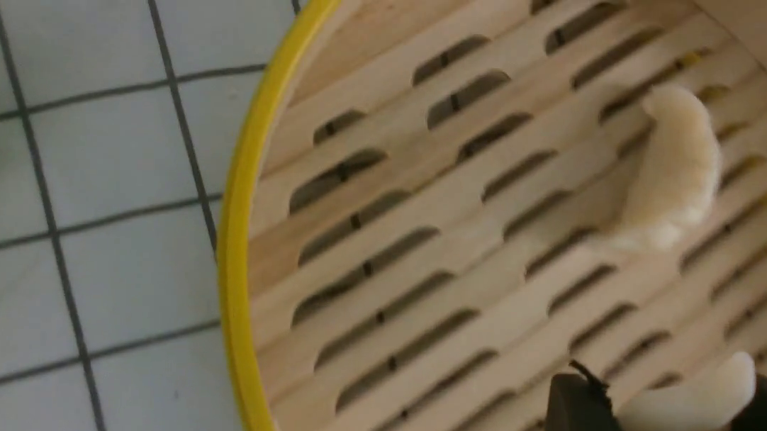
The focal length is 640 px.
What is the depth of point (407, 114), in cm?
20.4
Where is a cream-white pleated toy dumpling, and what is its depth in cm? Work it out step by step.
Pixel: (673, 190)
Opposite edges: (641, 165), (717, 187)
Size in the image = √((717 - 641)² + (187 - 165)²) = 79 px
Actual size ≈ 2.5 cm
Depth = focal length × actual size / size in the image = 640 × 2.5 / 79 = 20.3 cm
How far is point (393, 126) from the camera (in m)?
0.20
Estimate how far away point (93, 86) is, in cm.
21.8
